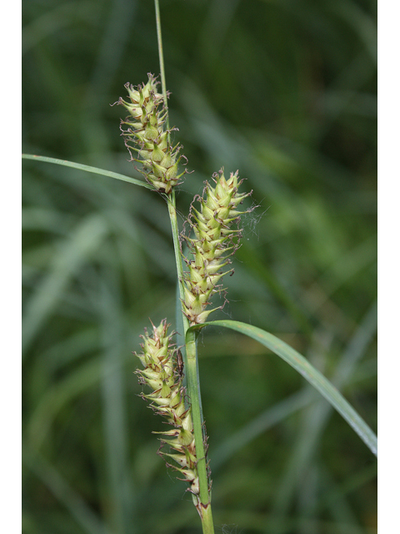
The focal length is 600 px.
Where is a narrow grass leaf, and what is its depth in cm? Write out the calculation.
Position in the image: (307, 374)
Endpoints: (215, 320), (377, 440)
Apparent size = √((377 - 215)² + (440 - 320)²) = 202 px
Physical size ≈ 3.4 cm
Distance = focal length × physical size / apparent size = 600 × 3.4 / 202 = 10.1 cm
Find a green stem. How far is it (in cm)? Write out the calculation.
Position in the image: (192, 387)
Endpoints: (172, 189), (210, 532)
Apparent size = √((210 - 172)² + (532 - 189)²) = 345 px
Physical size ≈ 6.1 cm
Distance = focal length × physical size / apparent size = 600 × 6.1 / 345 = 10.6 cm
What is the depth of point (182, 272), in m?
0.108
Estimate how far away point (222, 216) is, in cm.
10.6
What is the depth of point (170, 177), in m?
0.108
